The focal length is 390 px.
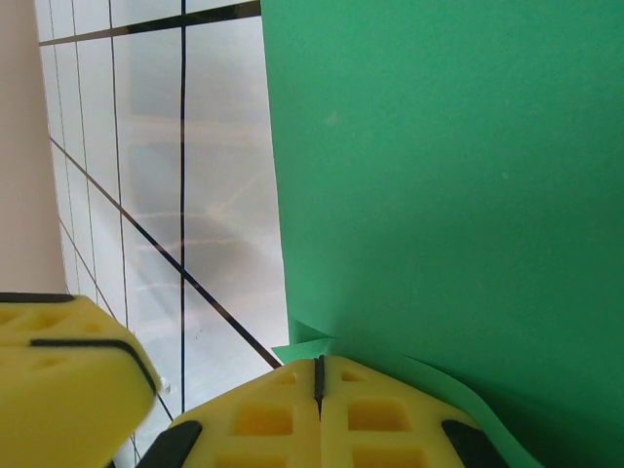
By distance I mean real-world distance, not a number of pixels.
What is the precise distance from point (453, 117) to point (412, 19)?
0.02 meters

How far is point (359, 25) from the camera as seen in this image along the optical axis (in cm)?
7.6

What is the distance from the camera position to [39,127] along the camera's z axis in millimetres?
466

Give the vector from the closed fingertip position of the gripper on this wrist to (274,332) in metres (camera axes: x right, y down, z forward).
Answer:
(-0.013, -0.005, 0.025)

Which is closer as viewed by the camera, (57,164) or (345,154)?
(345,154)

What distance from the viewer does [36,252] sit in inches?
20.17

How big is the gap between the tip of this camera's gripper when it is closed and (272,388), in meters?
0.02

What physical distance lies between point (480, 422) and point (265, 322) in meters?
0.07

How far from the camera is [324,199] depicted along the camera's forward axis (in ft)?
0.29

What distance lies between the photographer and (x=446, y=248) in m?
0.07

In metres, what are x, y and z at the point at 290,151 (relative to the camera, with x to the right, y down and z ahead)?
(-0.006, -0.022, 0.099)

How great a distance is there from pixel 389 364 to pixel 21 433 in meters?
0.07

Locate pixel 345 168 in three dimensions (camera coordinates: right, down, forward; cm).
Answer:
(0.7, -1.5, 8.3)

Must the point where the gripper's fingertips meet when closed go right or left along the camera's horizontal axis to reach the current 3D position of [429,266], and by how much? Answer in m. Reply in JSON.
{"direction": "right", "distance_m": 0.020}

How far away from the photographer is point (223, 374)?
15.2 cm

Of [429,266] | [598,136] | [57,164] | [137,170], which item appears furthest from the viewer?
[57,164]

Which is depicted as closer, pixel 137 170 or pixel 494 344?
pixel 494 344

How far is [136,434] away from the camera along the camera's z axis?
0.30m

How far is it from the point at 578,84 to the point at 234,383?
13.7 cm

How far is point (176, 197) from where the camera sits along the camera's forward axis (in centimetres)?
16.5

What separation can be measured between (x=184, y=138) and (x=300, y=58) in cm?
7.6

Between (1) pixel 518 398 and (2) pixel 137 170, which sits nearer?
(1) pixel 518 398

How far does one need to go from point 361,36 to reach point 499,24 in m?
0.03

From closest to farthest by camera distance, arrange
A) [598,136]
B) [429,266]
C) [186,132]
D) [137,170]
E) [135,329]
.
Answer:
[598,136] < [429,266] < [186,132] < [137,170] < [135,329]

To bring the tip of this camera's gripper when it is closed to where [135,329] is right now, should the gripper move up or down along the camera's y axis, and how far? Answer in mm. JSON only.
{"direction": "down", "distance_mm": 26}

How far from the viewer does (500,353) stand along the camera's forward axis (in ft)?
0.20

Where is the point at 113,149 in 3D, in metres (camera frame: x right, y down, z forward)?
(-0.123, -0.055, 0.237)
